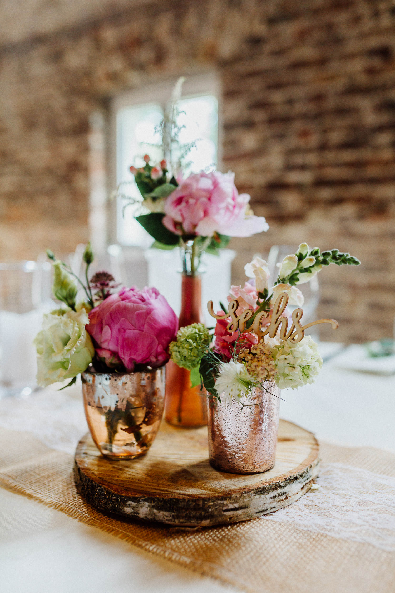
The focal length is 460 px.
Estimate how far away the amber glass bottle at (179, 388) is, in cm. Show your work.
Endpoints: (186, 274), (185, 427)
True size: about 26.2 cm
Apparent size = sqrt((186 - 185)^2 + (427 - 274)^2) = 153 px
Distance = focal length * true size / apparent size = 460 * 26.2 / 153 = 78.8 cm
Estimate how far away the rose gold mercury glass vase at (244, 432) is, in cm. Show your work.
Endpoints: (253, 387), (253, 473)
True size: about 10.7 cm
Apparent size = 473 - 387 = 86 px
Distance = focal length * true size / apparent size = 460 * 10.7 / 86 = 57.2 cm
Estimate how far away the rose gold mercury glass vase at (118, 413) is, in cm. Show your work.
Endpoints: (124, 372), (124, 459)
True size: about 11.6 cm
Apparent size = 459 - 372 = 87 px
Distance = focal length * true size / apparent size = 460 * 11.6 / 87 = 61.3 cm
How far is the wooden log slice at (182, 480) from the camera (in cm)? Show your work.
Endpoints: (74, 475), (317, 472)
True size: about 29.7 cm
Apparent size = sqrt((317 - 74)^2 + (475 - 472)^2) = 243 px
Distance = focal length * true size / apparent size = 460 * 29.7 / 243 = 56.2 cm
